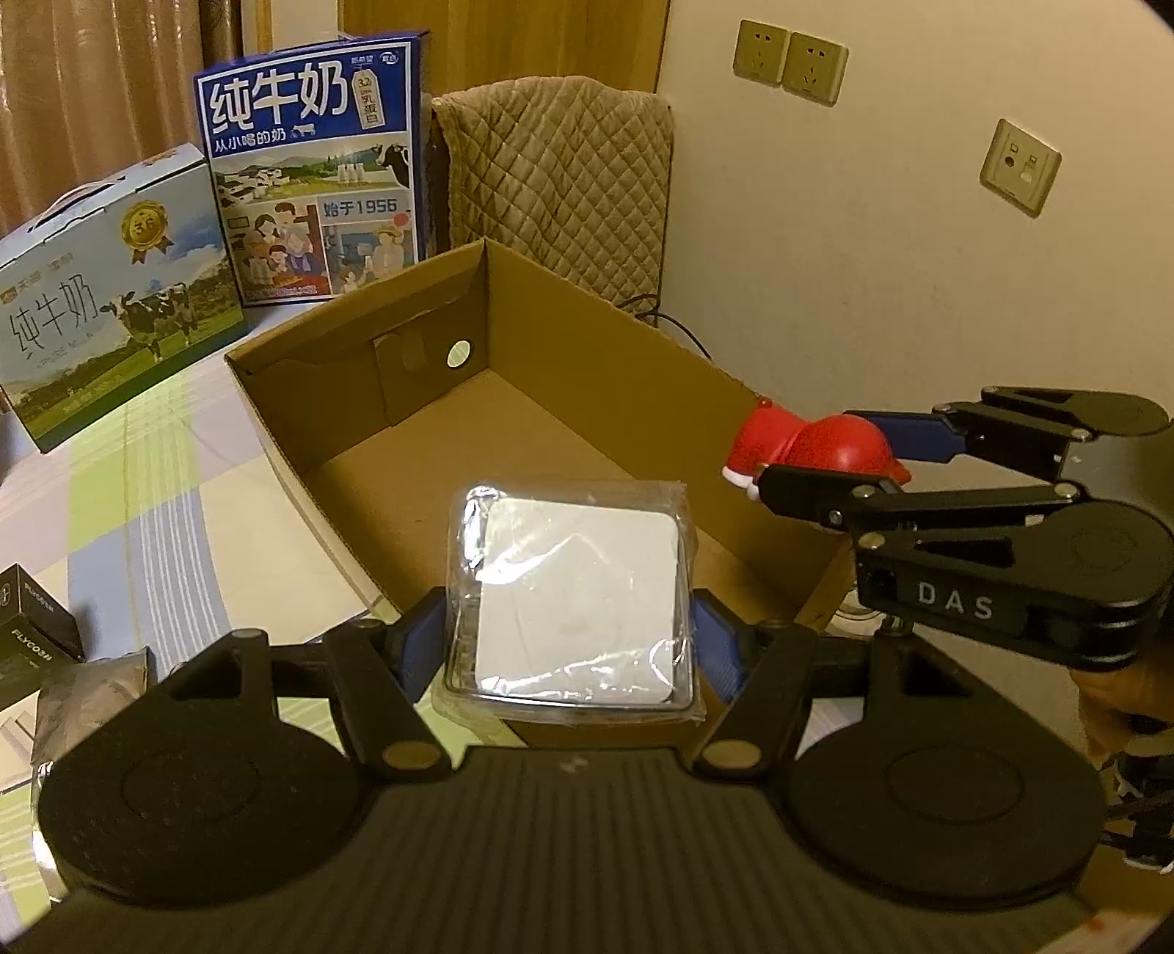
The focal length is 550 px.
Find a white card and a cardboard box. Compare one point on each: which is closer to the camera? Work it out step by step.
White card: at (577, 617), depth ≈ 13.2 cm
Cardboard box: at (373, 428), depth ≈ 41.7 cm
Depths: 13.2 < 41.7
Closer: white card
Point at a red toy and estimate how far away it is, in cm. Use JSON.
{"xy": [841, 442], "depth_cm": 15.5}
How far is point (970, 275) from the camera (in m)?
0.519
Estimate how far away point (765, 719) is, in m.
0.067
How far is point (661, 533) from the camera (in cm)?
14.6
